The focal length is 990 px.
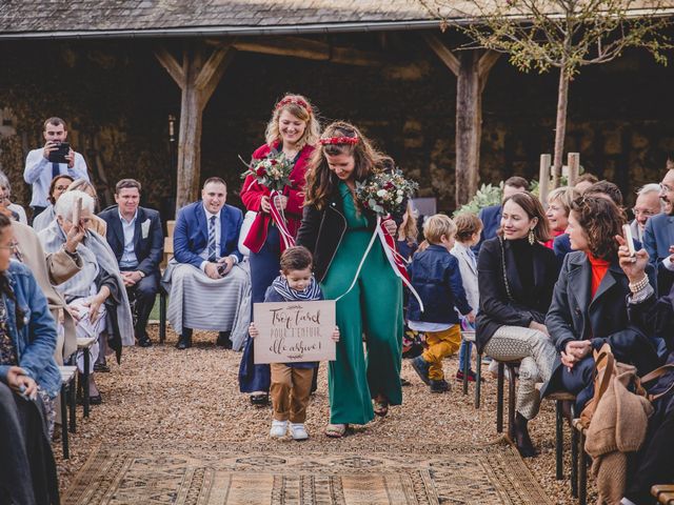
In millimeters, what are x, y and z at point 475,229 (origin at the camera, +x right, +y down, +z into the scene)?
(1144, -187, 8164)

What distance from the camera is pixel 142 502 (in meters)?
4.97

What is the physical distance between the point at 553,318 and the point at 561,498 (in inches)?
38.3

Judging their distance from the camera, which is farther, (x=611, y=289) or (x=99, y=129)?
(x=99, y=129)

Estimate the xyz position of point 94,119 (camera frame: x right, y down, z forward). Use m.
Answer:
(-3.92, -2.15, 15.97)

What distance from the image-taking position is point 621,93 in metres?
15.8

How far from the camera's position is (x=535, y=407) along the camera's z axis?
571cm

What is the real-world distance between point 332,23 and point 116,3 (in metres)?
3.35

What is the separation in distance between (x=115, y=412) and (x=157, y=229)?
328 cm

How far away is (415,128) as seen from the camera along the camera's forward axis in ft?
55.4

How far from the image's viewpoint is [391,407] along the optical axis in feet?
23.7

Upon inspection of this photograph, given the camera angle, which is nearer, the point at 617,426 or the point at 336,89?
the point at 617,426

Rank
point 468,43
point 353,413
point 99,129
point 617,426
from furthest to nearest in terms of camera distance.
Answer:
point 99,129 → point 468,43 → point 353,413 → point 617,426

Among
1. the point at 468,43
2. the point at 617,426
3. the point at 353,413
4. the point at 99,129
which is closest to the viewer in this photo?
the point at 617,426

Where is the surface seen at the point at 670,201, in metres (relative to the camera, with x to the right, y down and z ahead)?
(2.18, -0.33, 6.48)

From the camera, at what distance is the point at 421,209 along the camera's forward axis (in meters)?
14.1

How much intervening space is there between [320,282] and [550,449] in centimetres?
175

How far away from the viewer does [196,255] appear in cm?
1009

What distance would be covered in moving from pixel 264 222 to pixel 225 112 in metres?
11.0

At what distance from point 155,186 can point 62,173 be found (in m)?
6.62

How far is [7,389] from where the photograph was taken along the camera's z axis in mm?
4375

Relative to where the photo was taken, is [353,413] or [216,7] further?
[216,7]

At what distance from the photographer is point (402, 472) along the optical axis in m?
5.53
